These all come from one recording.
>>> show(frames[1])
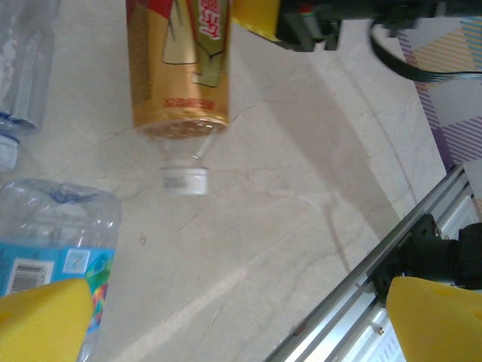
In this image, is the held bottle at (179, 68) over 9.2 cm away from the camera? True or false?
True
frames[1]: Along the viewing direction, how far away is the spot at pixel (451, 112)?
61.5 cm
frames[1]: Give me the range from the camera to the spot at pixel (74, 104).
23.7 cm
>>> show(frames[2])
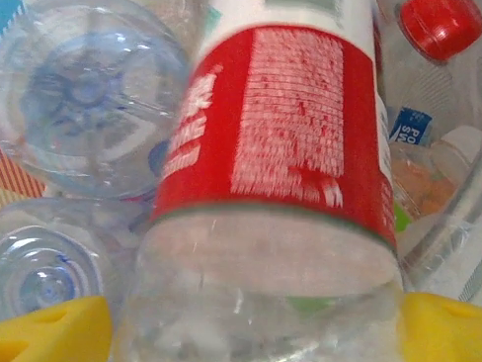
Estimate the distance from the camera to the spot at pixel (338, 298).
8.1 cm
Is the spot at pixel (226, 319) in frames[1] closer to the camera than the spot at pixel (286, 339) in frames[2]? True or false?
False
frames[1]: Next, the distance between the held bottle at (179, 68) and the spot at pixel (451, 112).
66.1 cm
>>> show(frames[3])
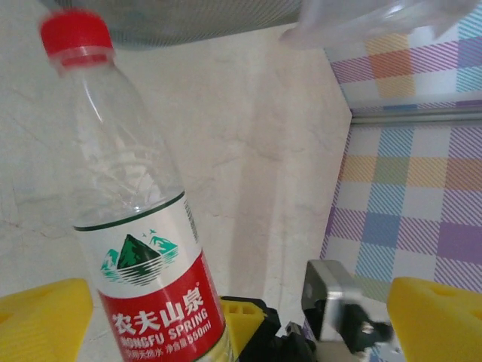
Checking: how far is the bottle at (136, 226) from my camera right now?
14.4 cm
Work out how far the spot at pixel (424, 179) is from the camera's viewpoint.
78.6 cm
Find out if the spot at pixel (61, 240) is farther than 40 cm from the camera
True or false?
False
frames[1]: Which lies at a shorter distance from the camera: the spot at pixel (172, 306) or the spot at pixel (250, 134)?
The spot at pixel (172, 306)
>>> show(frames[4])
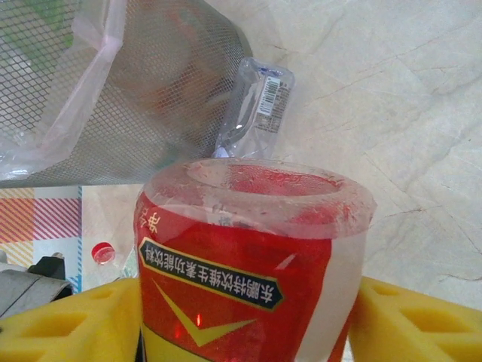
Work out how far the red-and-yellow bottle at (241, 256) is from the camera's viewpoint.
6.6 cm
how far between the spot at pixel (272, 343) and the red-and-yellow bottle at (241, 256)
2.3 cm
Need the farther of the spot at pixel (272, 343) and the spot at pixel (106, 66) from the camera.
The spot at pixel (106, 66)
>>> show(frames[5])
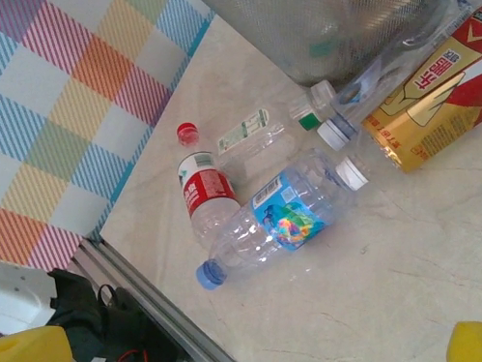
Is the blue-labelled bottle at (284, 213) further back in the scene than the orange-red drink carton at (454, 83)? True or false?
True
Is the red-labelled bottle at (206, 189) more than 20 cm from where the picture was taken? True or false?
True
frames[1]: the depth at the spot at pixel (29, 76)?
19.2 cm
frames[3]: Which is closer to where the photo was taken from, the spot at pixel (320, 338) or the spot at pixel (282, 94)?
The spot at pixel (320, 338)
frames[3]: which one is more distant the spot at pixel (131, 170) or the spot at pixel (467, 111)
The spot at pixel (467, 111)
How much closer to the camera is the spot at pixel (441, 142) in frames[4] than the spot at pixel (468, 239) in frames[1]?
17.5 cm
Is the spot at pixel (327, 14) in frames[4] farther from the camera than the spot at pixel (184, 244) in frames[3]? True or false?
True
